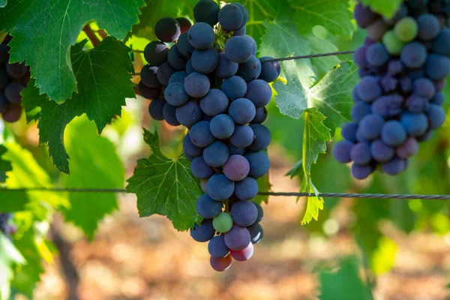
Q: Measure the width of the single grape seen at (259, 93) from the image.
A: 1.5 centimetres.
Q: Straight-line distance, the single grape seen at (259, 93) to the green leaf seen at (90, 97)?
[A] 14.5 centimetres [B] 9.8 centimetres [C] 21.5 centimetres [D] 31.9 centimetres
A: [B]
